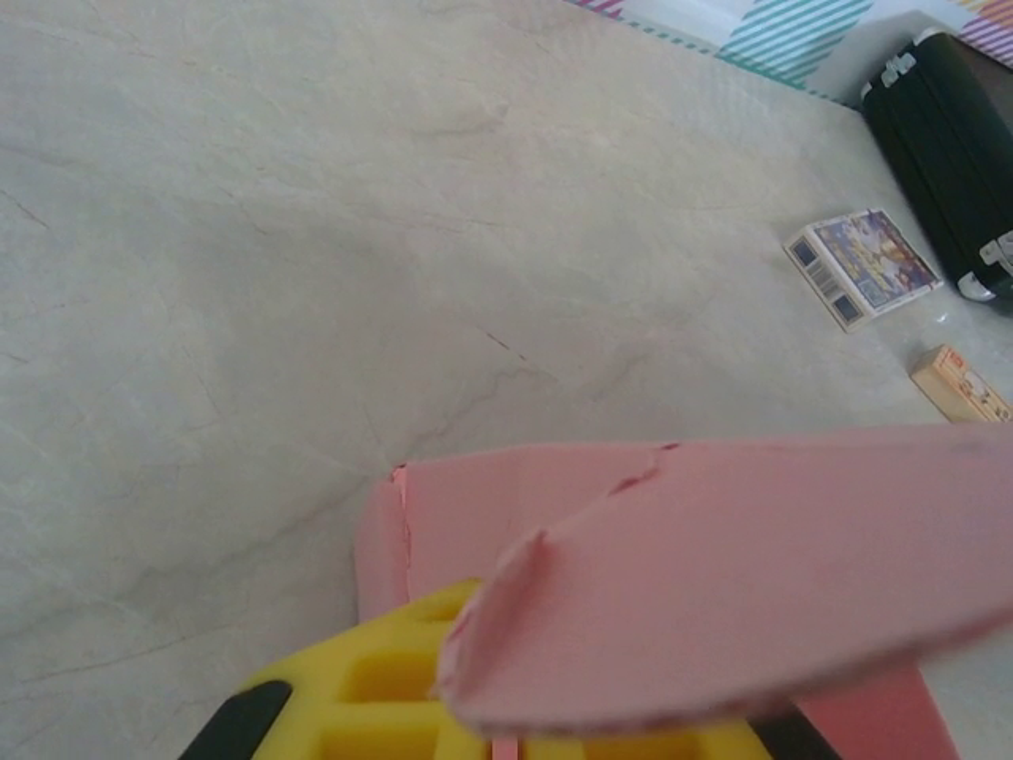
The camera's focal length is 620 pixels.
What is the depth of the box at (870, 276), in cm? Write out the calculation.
Actual span ≈ 5.9 cm
Edges: (829, 220), (894, 308)
Span in pixels = √((894 - 829)² + (308 - 220)²) = 109 px
Depth = focal length × actual span / span in pixels = 620 × 5.9 / 109 = 33.6 cm
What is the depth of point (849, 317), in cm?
32.4
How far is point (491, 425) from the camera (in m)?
0.214
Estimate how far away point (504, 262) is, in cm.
25.3
